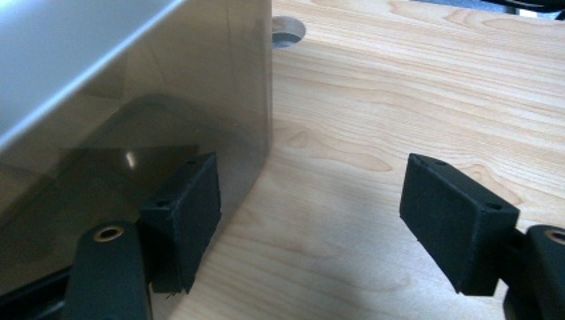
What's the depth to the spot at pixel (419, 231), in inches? around 3.6 in
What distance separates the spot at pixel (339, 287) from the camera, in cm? around 13.5 cm
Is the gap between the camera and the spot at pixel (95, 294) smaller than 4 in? yes
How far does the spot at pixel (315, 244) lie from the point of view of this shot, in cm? around 14.7 cm
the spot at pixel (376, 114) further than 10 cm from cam yes
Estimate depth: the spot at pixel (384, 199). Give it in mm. around 158 mm
